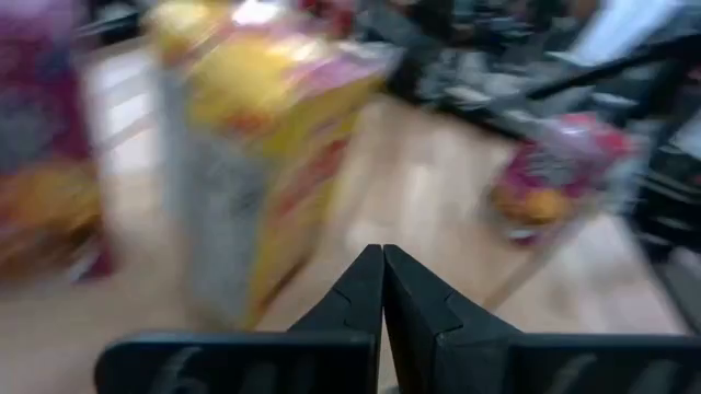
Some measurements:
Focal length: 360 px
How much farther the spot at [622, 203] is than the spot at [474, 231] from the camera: seventeen centimetres.
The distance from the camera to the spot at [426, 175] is forty-six centimetres.
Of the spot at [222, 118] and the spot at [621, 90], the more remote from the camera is the spot at [621, 90].
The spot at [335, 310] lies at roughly six centimetres from the camera.
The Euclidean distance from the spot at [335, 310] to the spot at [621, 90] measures sixty-nine centimetres.
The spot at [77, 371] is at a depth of eighteen centimetres.
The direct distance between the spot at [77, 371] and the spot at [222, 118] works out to sixteen centimetres.
